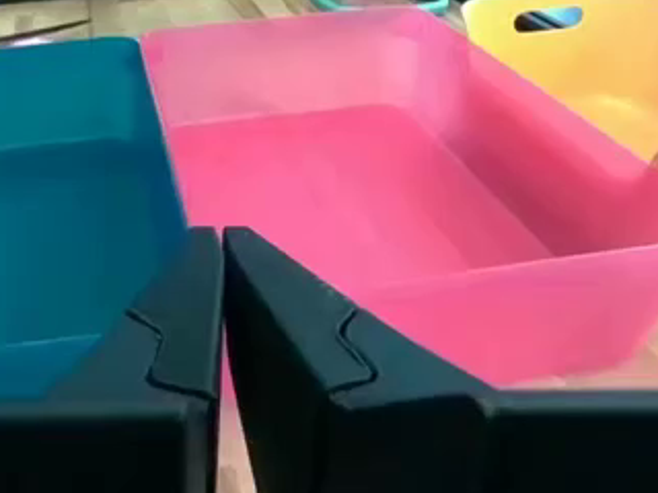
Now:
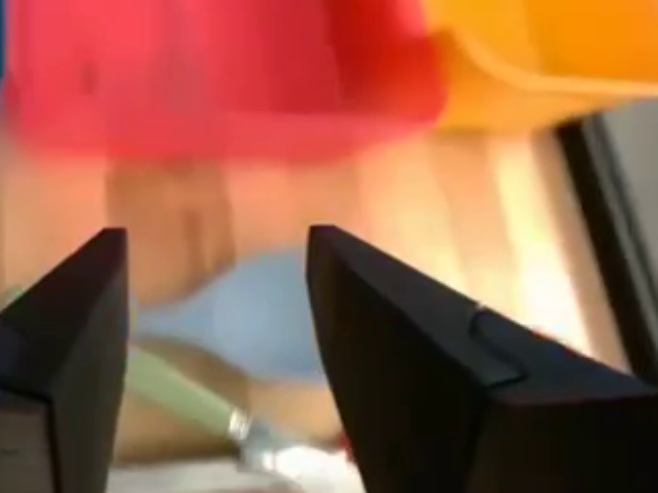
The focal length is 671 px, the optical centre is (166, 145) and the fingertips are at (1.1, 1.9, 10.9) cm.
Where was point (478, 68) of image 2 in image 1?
out of view
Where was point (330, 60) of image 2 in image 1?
[535, 242]
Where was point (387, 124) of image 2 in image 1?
[650, 250]
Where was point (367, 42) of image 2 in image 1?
[570, 214]
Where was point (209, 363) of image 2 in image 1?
out of view
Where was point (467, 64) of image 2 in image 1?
out of view
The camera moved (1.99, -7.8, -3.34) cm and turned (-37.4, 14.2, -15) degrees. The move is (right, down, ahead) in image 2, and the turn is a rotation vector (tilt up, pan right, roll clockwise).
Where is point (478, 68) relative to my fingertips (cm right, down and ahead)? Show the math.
In image 1: out of view, so can't triangulate
Depth ≈ 28.5 cm
Right of the camera = (x − centre x) × depth / focal length = (478 − 166) × 28.5 / 671 = 13.3 cm
Down from the camera = (y − centre y) × depth / focal length = (68 − 145) × 28.5 / 671 = -3.3 cm
From the fingertips = (right, down, depth) − fingertips = (13.3, -3.3, 28.5) − (1.1, 1.9, 10.9) = (12.2, -5.2, 17.6) cm
Is that point where the fingertips would close? no
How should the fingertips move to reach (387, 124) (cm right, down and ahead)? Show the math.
In image 1: (650, 250)
Lens distortion: small
With the camera's turn undone = (650, 250) rotated by (37.4, -14.2, 15) degrees = (467, -98)
Parallax in y = -98 − 124 = -222 px
Pixels from centre = -98 − 145 = -243 px
Depth = (focal length × move down − pixels from centre × move ahead) / parallax = (671 × (-7.8) − (-243) × (-3.34)) / (-222) = (-5233.8 − 811.62) / (-222) = -6045.42 / (-222) = 27.2 cm
Right of the camera = (x − centre x) × depth / focal length = (387 − 166) × 27.2 / 671 = 9.0 cm
Down from the camera = (y − centre y) × depth / focal length = (124 − 145) × 27.2 / 671 = -0.9 cm
From the fingertips = (right, down, depth) − fingertips = (9.0, -0.9, 27.2) − (1.1, 1.9, 10.9) = (7.9, -2.8, 16.3) cm
Is that point where the fingertips would close? no
